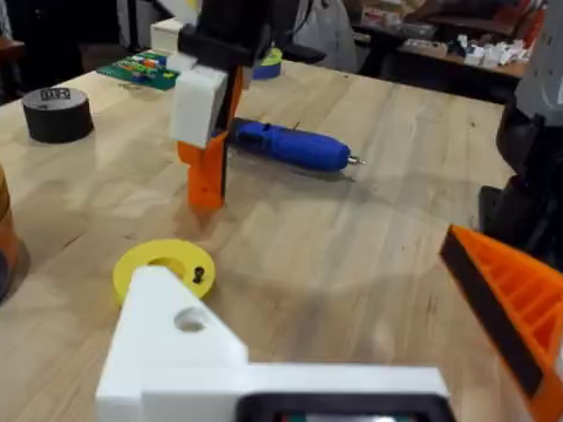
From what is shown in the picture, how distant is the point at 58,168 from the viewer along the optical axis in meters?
0.506

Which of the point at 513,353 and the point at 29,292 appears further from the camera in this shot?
the point at 29,292

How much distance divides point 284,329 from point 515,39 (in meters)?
1.838

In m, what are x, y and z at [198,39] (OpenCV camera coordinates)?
(-0.065, -0.135, 0.333)

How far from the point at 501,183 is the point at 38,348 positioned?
0.592m

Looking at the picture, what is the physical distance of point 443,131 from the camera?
2.448ft

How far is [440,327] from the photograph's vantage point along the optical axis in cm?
38.0

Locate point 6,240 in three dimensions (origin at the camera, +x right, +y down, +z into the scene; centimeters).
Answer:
(-21.6, 2.3, 31.8)

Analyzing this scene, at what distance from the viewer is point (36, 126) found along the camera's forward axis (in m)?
0.544

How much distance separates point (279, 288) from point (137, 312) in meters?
0.269

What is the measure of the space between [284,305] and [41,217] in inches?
10.59

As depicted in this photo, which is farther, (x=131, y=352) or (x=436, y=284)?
(x=436, y=284)

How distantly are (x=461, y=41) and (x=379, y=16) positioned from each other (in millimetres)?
345

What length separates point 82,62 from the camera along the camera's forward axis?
206.2 centimetres

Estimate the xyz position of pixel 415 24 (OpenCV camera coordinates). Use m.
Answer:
(0.542, -0.760, 1.797)

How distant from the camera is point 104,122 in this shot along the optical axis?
0.624m

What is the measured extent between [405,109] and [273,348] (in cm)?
61.1

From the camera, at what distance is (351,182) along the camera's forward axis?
0.569 m

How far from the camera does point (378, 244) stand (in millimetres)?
466

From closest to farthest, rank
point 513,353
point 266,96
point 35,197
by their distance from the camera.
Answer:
point 513,353 < point 35,197 < point 266,96

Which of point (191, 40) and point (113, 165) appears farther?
point (113, 165)

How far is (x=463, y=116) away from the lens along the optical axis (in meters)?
0.822

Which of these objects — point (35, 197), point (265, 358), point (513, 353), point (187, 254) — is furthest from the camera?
point (35, 197)
